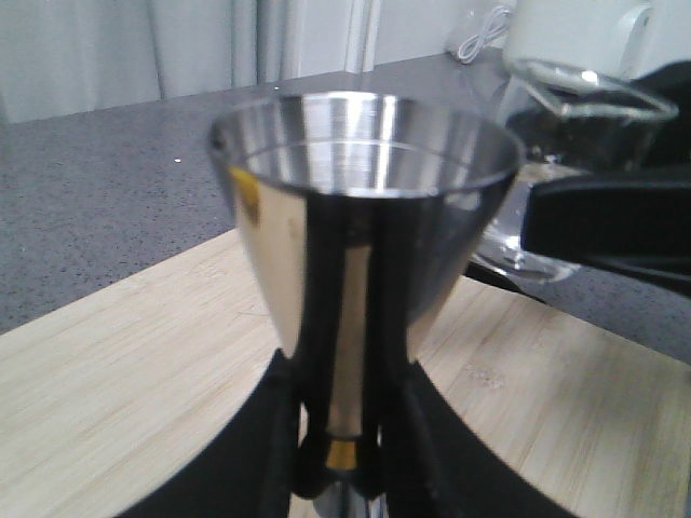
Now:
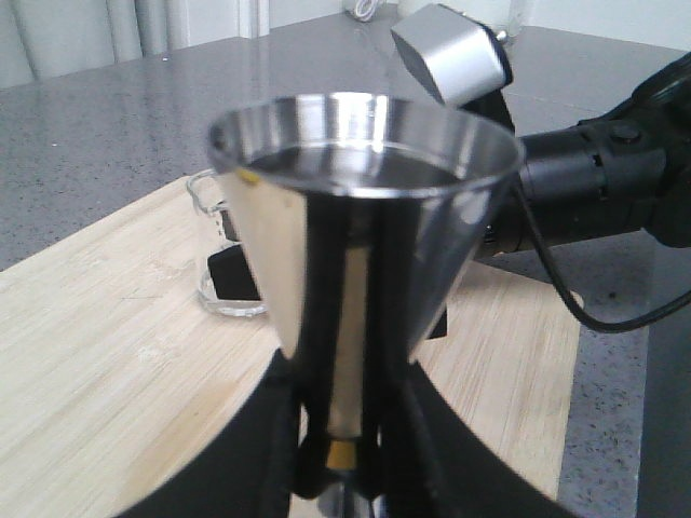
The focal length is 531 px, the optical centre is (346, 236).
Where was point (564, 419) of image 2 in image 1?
[681, 501]
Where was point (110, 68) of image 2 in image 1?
[228, 92]
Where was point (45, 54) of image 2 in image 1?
[173, 75]
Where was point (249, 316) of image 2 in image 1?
hidden
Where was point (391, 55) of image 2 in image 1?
[489, 98]
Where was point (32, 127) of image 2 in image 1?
[159, 142]
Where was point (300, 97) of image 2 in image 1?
moved
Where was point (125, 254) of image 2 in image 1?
[242, 271]
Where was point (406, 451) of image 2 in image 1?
on the gripper
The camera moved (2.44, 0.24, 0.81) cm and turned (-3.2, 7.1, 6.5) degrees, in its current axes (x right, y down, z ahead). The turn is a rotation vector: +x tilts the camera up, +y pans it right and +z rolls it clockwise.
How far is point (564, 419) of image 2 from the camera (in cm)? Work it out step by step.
Same point in image 1: (681, 501)
Lens distortion: small
Without the rotation = (681, 501) rotated by (3.2, -7.1, -6.5) degrees = (612, 416)
Parallax in x = 612 - 564 = 48 px
Pixels from centre = 612 - 346 = 266 px
Depth = (focal length * move right - pixels from centre * move ahead) / parallax = (531 * 2.44 - 266 * 0.81) / 48 = (1295.64 - 215.46) / 48 = 1080.18 / 48 = 22.5 cm
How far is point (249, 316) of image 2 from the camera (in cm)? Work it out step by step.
Same point in image 1: hidden, so can't triangulate
Estimated depth: about 26.3 cm
